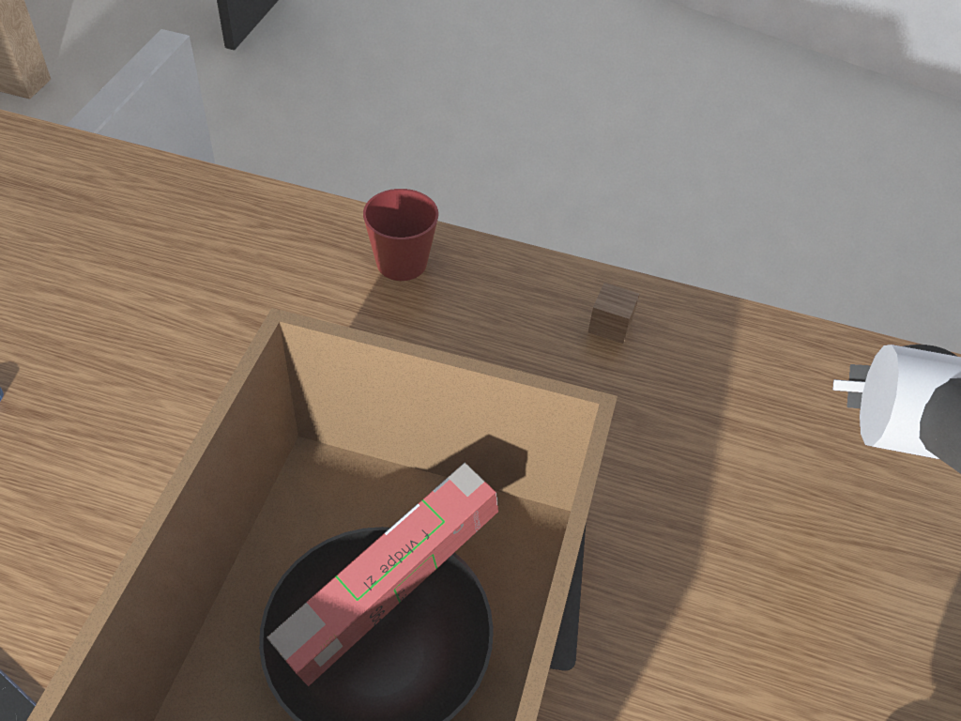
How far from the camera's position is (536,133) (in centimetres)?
253.9

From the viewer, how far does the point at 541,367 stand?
3.322ft

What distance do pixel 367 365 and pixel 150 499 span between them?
251mm

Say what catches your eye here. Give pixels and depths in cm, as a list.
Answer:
- box [384,574]: 75.5 cm

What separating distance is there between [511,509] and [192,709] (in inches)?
12.64

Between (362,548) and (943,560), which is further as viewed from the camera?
(943,560)

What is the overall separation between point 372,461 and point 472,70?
78.94 inches

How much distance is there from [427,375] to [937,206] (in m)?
2.061

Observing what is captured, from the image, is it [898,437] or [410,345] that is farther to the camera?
[410,345]

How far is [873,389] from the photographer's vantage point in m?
0.661

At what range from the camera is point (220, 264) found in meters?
1.085

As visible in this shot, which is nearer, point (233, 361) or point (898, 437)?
point (898, 437)

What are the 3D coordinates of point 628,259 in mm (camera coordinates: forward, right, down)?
(2252, 346, -236)

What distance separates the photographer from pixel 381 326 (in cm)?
103.8

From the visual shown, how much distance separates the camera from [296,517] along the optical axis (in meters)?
0.880

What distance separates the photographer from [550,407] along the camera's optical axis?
792 mm

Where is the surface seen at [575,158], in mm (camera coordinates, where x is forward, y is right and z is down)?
(2482, 246, -521)

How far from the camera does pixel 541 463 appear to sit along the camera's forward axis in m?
0.854
